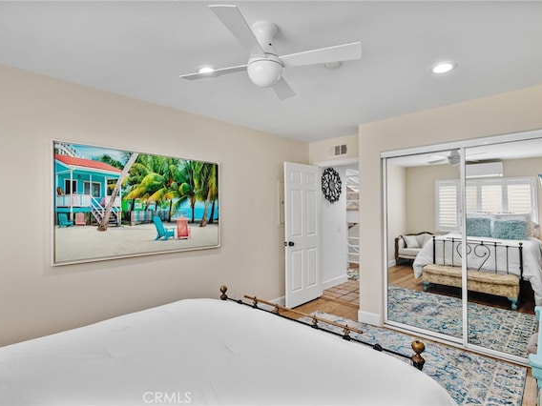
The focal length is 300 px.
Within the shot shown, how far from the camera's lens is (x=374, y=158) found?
354 centimetres

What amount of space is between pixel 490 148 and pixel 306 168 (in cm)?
224

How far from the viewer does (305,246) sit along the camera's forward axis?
14.1ft

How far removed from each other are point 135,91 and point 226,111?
0.91m

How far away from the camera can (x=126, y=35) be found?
1827 mm

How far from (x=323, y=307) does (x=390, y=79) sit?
3.05 metres

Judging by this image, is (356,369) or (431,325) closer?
(356,369)

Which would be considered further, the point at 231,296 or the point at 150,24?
the point at 231,296

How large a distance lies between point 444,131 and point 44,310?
3940 millimetres

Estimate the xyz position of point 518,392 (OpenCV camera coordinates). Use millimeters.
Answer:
(1879, 1436, 2188)

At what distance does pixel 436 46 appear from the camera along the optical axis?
1917mm

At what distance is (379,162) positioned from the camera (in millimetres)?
3505

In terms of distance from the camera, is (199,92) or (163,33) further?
(199,92)

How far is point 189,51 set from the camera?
2005 millimetres

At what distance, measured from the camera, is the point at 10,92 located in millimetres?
2194

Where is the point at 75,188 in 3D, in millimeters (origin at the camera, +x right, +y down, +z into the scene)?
(-1590, -121, 2454)

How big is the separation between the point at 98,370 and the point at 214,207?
2160 millimetres

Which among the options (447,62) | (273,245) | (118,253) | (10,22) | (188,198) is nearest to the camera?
(10,22)

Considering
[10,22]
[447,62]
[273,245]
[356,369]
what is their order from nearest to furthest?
[356,369] → [10,22] → [447,62] → [273,245]

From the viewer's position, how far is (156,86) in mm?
2556

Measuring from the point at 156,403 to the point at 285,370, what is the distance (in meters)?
0.55

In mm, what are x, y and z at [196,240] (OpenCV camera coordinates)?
(-811, 410, 3236)

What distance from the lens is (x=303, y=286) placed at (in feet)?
14.0
